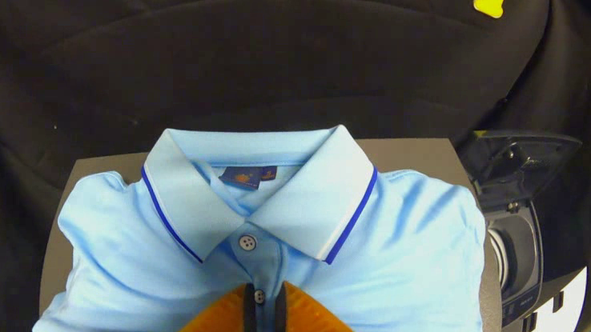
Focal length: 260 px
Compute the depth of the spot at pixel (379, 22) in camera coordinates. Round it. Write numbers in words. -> Fifty-one centimetres
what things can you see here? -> light blue polo shirt, grey board, black cloth, dark device with its lid up, orange gripper fingers
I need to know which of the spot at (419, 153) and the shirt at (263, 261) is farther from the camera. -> The spot at (419, 153)
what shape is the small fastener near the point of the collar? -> it's round, like a little disc.
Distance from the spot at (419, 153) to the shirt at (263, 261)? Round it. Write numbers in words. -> Seventeen centimetres
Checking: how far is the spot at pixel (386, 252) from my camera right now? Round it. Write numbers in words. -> Fourteen centimetres
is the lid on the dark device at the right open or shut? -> the lid is open.
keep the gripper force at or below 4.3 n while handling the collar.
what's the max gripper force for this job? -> 4.3 n
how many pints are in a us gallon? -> 8 pints
